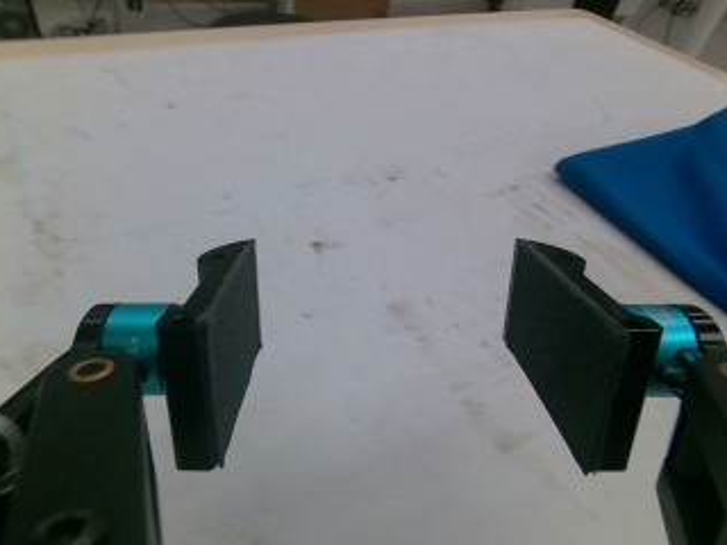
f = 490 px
The distance from the camera to the cloth near (721, 214) exceeds that to point (94, 278) by 0.10 m.
Along the camera's viewing axis, point (707, 180) is 0.32 m out.
Checking point (87, 166) against point (603, 144), the farther from the camera turns out to be point (603, 144).
distance from the cloth near (721, 214) to point (94, 278) is roughly 0.34 m
The range from the camera to point (403, 87) is 0.38 m.
Point (403, 87) and point (707, 180) are 0.21 m apart.
The camera is separated from point (498, 241) by 0.26 m.
